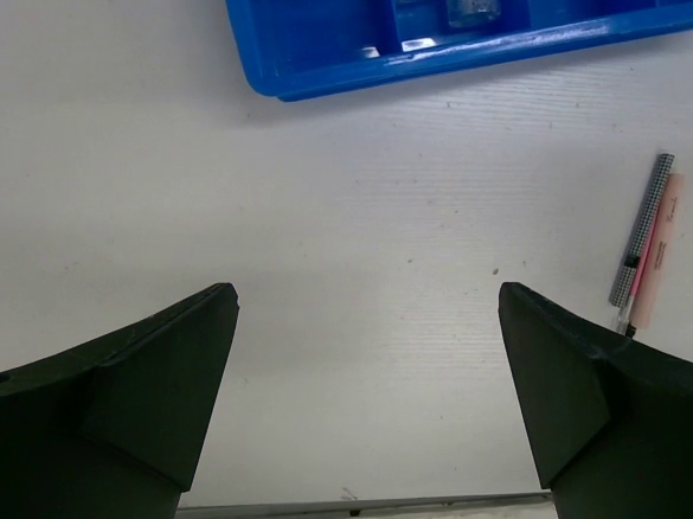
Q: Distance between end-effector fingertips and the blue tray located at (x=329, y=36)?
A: 0.244 m
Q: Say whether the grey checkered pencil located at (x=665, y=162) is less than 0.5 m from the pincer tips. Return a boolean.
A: true
